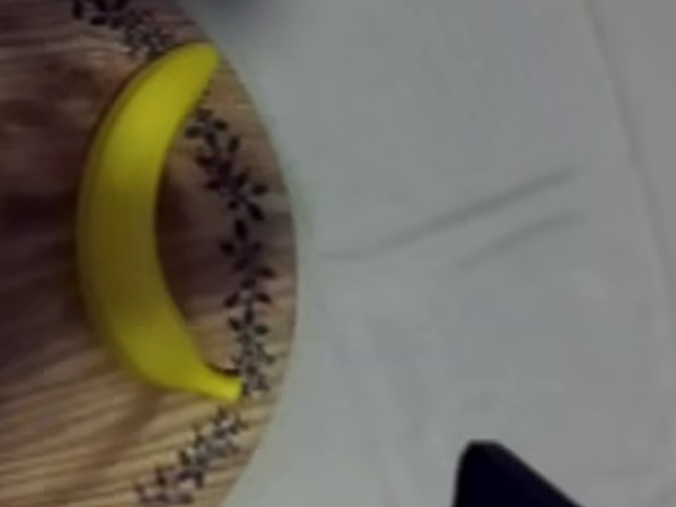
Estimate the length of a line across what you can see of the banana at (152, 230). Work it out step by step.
True span ≈ 12.7 cm
Endpoints: (141, 71), (164, 387)
Span in the image = √((164 − 141)² + (387 − 71)²) = 317 px
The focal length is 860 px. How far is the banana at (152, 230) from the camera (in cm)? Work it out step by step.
Distance from the camera = focal length × true span ÷ span in the image = 860 × 12.7 ÷ 317 = 34.5 cm
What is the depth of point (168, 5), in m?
0.351
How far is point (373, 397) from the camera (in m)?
0.402
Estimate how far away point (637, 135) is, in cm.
43.7
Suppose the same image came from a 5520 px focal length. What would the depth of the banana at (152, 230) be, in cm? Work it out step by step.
Distance from the camera = focal length × true span ÷ span in the image = 5520 × 12.7 ÷ 317 = 221.1 cm
